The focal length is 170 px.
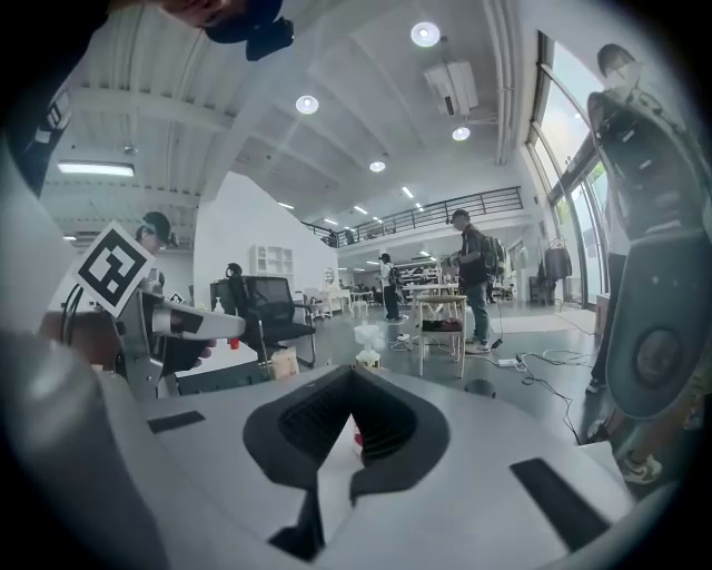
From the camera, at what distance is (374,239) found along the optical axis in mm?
6527

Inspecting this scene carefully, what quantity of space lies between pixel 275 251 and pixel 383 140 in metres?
5.261

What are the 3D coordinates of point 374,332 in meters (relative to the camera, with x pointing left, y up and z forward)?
(-0.031, -0.075, 0.249)

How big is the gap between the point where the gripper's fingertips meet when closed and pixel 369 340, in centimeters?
14.6

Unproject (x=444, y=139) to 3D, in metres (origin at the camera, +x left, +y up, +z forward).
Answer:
(-3.061, 4.858, 4.250)

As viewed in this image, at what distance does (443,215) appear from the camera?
525.1cm

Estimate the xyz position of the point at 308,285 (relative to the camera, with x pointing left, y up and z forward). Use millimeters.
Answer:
(1267, -64, 4622)

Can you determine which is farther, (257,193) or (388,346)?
(257,193)

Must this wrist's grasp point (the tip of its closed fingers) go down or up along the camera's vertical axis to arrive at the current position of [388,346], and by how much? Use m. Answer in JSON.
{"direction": "down", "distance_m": 0.777}

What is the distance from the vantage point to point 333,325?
3677mm

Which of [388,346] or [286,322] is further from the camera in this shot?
[388,346]

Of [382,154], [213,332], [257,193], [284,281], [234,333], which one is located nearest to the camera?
[213,332]

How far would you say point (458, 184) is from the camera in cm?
473.2

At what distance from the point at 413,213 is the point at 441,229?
1.455 metres

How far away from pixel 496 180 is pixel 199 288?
315.02 inches

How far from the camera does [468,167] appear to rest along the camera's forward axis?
14.567 feet

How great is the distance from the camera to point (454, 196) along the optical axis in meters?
4.874

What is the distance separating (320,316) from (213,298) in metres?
2.900

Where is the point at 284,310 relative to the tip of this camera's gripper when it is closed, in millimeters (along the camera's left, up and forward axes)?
(770, -246, 1679)

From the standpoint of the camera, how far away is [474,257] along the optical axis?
1484 mm

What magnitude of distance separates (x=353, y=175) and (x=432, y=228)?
14.123ft

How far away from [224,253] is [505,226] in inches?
279.93

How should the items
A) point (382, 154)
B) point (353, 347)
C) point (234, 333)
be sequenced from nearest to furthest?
point (234, 333)
point (353, 347)
point (382, 154)

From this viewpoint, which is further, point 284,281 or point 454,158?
point 454,158

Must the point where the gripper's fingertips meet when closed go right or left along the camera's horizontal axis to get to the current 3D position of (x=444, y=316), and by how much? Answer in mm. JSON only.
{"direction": "right", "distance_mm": 832}

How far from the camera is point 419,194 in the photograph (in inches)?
225.92

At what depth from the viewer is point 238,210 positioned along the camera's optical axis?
10.149ft
